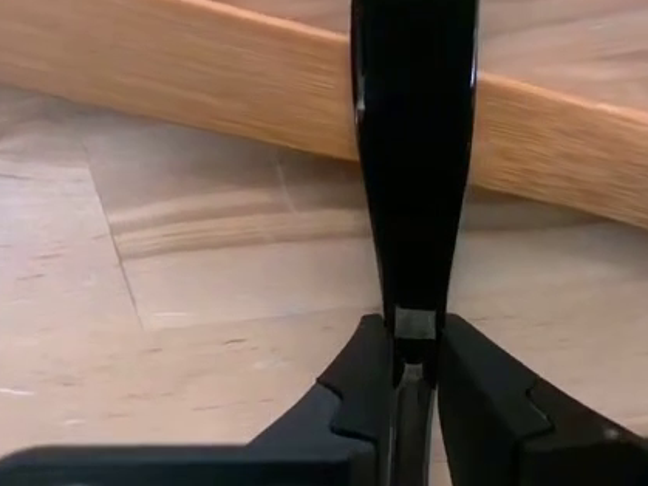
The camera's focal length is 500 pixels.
Prompt: Measured from the camera, is the point at (457,58) farther than the point at (11,441)? (Y/N)
Response: N.

Prompt: Find the distance between the point at (45,308) and the point at (457,58). (Unit: inches)
Response: 4.2 in.

Prompt: In this picture, how far from the camera is the point at (506,466), in inches?
Response: 2.4 in.

